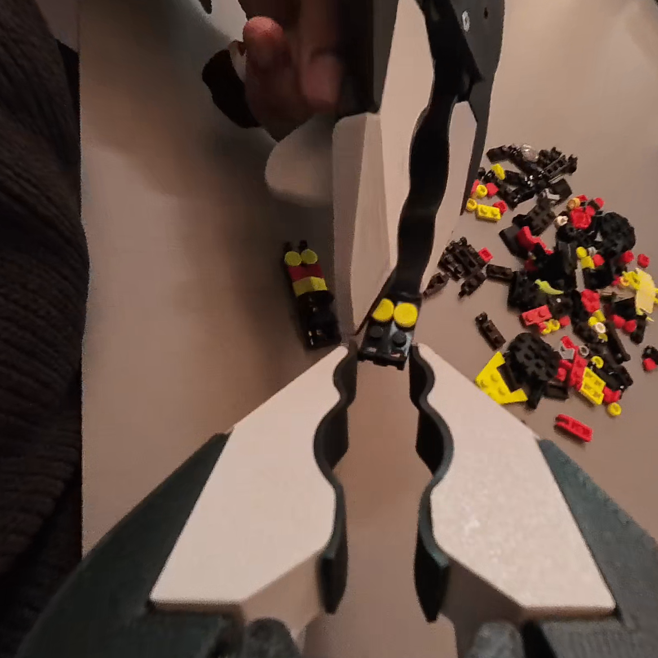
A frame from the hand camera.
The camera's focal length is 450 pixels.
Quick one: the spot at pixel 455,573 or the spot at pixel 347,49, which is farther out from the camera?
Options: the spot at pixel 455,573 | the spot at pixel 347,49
the spot at pixel 347,49
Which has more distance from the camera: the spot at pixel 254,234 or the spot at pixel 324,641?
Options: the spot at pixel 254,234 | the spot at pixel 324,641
the spot at pixel 254,234
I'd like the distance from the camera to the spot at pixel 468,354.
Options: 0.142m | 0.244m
0.244m
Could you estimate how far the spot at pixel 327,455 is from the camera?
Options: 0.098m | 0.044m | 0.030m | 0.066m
0.098m
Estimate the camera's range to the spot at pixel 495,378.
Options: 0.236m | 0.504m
0.236m
